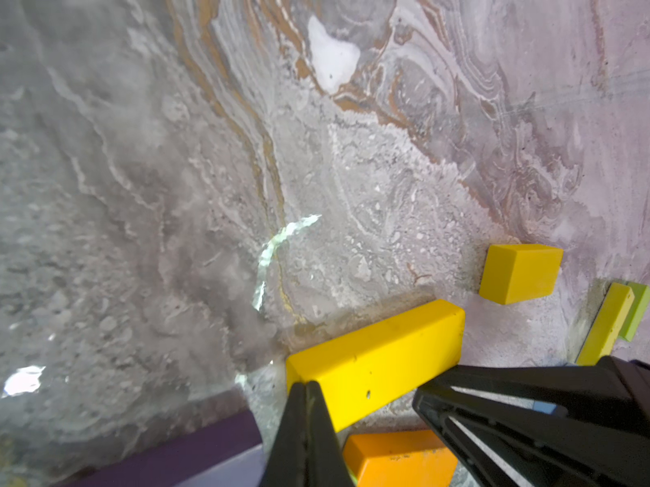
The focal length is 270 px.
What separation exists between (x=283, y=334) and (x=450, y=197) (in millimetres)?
101

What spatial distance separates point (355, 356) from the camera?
106mm

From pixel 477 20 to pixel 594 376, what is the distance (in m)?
0.16

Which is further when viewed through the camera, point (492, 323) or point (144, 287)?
point (492, 323)

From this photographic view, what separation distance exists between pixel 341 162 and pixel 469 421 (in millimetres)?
121

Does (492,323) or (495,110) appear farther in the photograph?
(492,323)

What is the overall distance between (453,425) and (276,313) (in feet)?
0.35

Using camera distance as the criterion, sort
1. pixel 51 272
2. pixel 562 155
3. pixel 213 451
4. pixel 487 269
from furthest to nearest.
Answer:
pixel 562 155 > pixel 487 269 > pixel 213 451 > pixel 51 272

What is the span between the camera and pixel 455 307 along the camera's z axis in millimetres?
141

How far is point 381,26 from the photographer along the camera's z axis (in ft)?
0.32

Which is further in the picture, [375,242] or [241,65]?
[375,242]

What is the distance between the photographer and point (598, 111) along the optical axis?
8.08 inches

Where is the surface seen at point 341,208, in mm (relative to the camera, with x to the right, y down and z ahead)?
(6, -13, 105)

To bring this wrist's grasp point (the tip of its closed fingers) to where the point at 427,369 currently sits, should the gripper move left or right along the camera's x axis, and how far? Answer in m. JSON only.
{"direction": "right", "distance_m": 0.054}

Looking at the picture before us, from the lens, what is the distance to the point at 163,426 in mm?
86

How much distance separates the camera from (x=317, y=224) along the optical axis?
10.1 centimetres

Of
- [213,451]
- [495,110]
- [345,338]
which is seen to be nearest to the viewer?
[213,451]

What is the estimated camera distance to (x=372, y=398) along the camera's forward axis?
115 millimetres

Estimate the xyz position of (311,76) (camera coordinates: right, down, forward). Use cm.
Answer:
(-0.5, -5.1, 8.8)

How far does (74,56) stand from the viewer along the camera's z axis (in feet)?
0.19

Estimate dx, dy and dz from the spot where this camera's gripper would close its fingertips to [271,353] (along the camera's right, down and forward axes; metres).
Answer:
(-0.013, -0.010, 0.007)

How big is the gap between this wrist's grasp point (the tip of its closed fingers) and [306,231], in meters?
0.05

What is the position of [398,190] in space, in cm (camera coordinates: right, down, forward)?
(3.1, -2.1, 11.9)

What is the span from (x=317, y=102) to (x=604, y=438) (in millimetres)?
155

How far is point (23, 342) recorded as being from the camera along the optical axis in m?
0.06

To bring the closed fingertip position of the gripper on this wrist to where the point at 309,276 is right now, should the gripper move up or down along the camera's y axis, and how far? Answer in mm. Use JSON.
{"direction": "up", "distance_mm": 38}

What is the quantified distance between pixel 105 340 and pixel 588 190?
312 millimetres
